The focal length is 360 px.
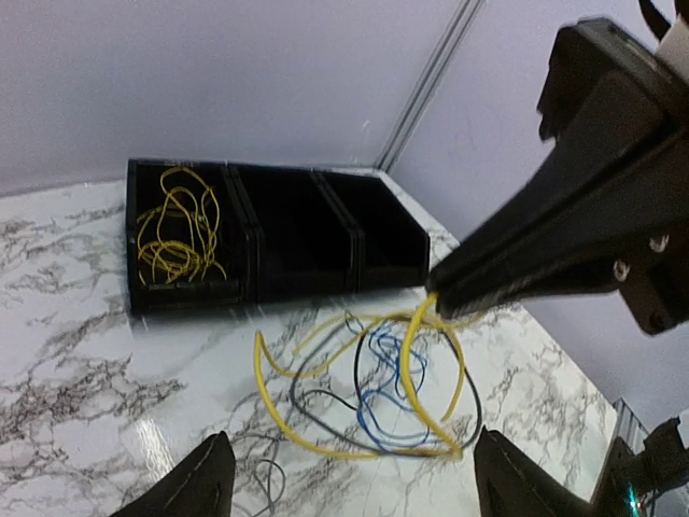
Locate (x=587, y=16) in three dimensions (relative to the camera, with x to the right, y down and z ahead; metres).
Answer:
(0.426, -0.450, 0.453)

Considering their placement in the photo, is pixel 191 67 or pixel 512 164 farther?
pixel 512 164

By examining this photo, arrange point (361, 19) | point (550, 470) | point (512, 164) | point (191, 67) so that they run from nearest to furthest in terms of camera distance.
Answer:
point (550, 470)
point (191, 67)
point (361, 19)
point (512, 164)

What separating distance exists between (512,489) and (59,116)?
0.541 m

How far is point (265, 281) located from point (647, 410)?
2.346 ft

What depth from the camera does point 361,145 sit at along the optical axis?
0.751 m

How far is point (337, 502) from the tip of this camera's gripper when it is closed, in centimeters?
21.7

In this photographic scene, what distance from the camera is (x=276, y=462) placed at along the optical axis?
26.5 centimetres

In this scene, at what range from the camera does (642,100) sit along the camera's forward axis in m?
0.064

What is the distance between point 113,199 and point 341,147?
46.0 cm

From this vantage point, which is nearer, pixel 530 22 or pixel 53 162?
pixel 53 162

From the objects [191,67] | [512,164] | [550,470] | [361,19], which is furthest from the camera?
[512,164]

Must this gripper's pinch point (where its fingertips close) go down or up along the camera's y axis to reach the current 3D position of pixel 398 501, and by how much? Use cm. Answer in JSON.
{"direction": "down", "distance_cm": 15.6}

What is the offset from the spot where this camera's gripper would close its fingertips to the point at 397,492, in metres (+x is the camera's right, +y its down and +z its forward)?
(0.041, 0.150, 0.189)

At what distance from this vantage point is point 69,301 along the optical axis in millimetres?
279

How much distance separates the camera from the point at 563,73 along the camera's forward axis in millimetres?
96

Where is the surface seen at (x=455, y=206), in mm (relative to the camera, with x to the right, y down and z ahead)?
(220, -125, 738)

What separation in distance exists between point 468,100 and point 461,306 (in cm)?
71.8

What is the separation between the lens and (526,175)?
61.7 centimetres

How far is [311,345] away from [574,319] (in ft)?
1.680

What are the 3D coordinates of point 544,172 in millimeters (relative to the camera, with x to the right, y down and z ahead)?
(44, -21, 74)

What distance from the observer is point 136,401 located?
25.0 centimetres

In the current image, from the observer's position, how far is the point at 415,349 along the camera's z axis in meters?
0.426

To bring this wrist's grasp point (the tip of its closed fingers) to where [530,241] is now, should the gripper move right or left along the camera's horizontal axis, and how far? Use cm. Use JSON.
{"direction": "right", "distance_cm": 3.9}

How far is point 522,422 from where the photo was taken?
15.74 inches

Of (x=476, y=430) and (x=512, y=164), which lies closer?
(x=476, y=430)

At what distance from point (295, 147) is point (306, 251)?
0.877ft
